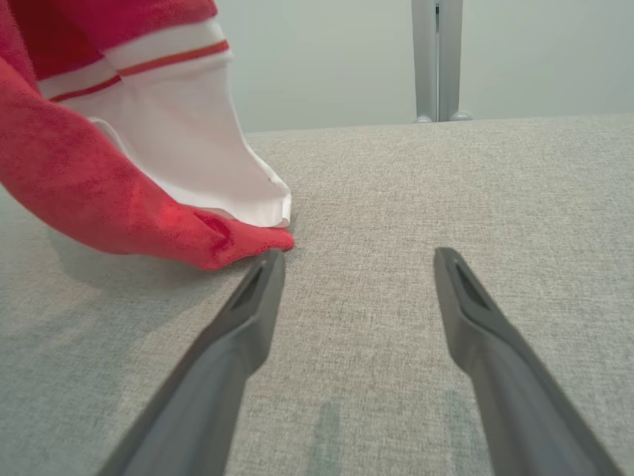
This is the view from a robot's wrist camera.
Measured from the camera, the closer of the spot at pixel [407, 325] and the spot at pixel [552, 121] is the spot at pixel [407, 325].
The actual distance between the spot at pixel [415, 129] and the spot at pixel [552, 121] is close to 11.5 centimeters.
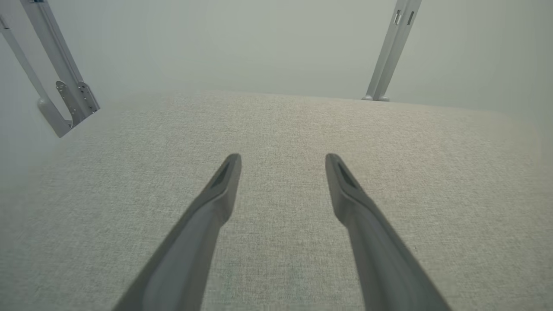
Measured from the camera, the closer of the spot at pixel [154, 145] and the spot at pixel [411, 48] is the spot at pixel [154, 145].
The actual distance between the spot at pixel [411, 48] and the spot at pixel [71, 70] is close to 108.0 centimeters.
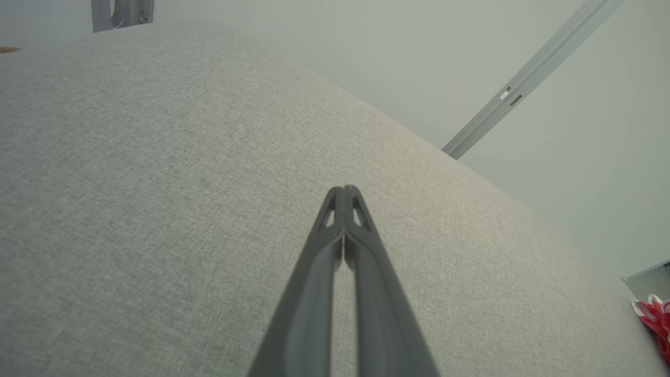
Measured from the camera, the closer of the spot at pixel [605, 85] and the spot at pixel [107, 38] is the spot at pixel [107, 38].
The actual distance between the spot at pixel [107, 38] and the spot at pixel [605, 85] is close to 101.5 centimeters.
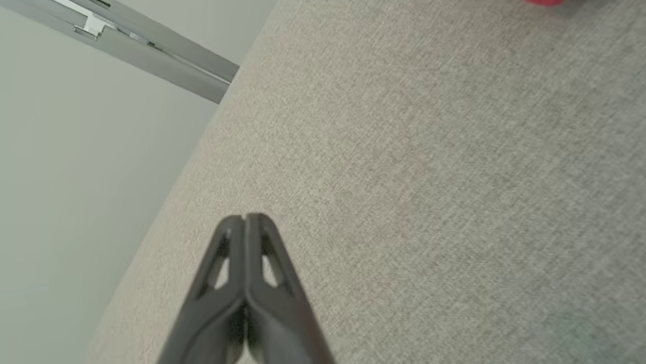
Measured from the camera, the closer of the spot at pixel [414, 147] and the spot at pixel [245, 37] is the spot at pixel [414, 147].
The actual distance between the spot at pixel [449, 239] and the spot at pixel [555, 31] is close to 8.2 centimeters.
